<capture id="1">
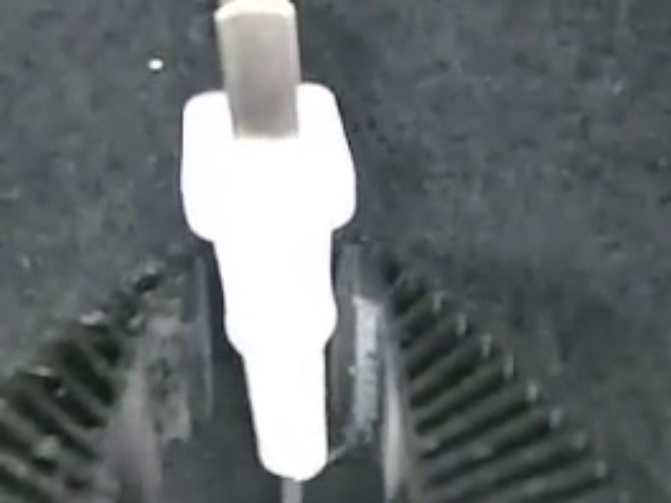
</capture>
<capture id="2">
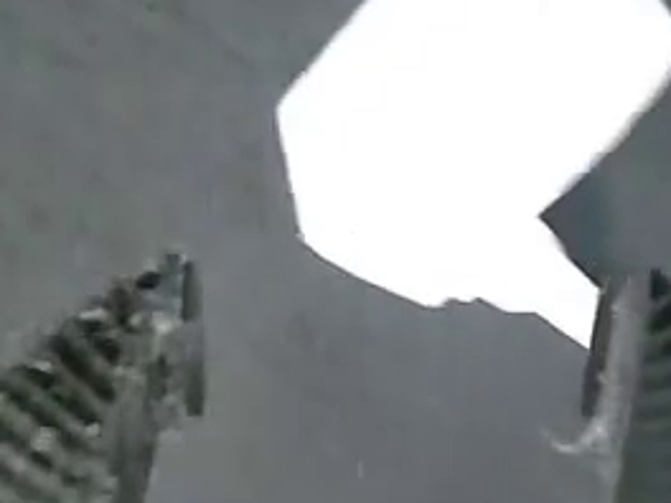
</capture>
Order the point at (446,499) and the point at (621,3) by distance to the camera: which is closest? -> point at (621,3)
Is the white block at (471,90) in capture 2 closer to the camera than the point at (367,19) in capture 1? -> No
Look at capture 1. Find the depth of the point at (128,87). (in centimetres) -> 11.2
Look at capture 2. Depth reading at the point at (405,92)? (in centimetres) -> 16.2
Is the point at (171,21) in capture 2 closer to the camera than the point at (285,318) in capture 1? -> No
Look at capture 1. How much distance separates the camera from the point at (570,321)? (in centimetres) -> 13.0
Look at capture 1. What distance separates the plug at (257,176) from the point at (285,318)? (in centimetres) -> 1.7
